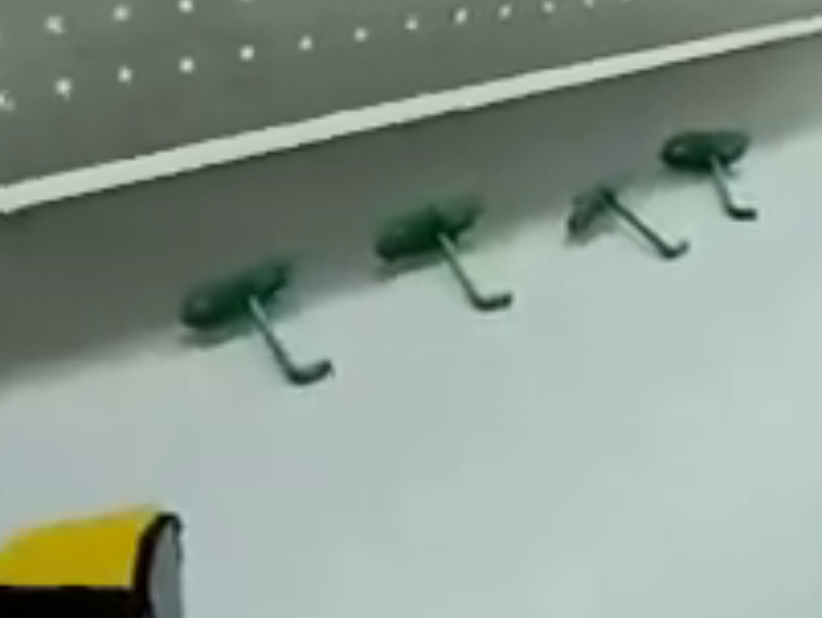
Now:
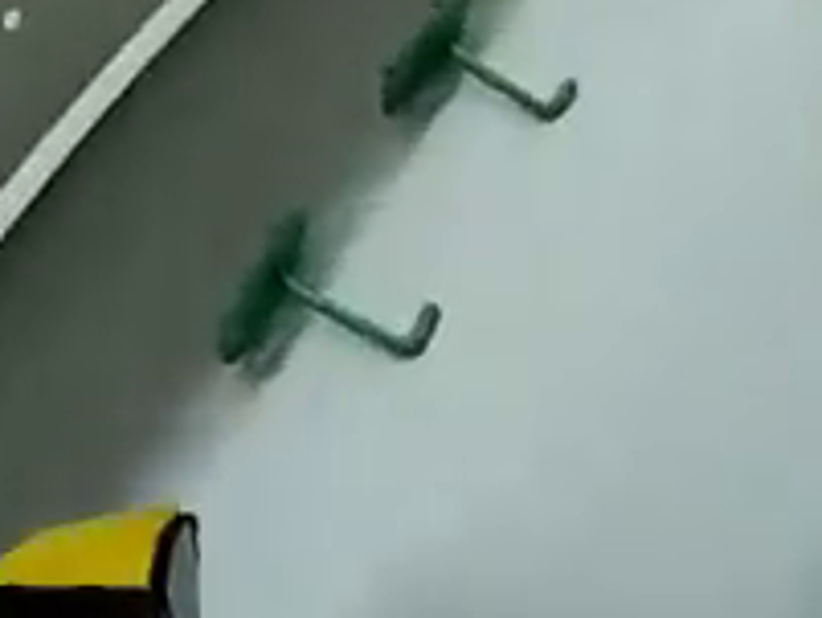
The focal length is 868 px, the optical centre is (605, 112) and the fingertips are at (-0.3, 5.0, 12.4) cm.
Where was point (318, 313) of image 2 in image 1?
[259, 330]
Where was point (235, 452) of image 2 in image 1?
[151, 370]
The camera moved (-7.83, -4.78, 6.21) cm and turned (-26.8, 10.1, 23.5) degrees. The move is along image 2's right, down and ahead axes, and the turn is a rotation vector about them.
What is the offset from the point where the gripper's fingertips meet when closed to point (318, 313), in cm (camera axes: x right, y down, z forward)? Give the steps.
Same point in image 1: (259, 330)
Lens distortion: too large to triangulate
Depth by eye: about 20.1 cm
Right of the camera: about -7.0 cm
Down from the camera: about 4.9 cm
From the fingertips = (right, down, depth) - fingertips = (-7.0, 4.9, 20.1) - (-0.3, 5.0, 12.4) = (-6.7, -0.1, 7.7) cm
Between the fingers? no
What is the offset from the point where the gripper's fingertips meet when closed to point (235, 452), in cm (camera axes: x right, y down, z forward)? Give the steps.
Same point in image 1: (151, 370)
Lens distortion: too large to triangulate
Depth by eye: about 18.0 cm
Right of the camera: about -8.7 cm
Down from the camera: about 8.0 cm
From the fingertips = (right, down, depth) - fingertips = (-8.7, 8.0, 18.0) - (-0.3, 5.0, 12.4) = (-8.4, 3.0, 5.6) cm
Between the fingers? no
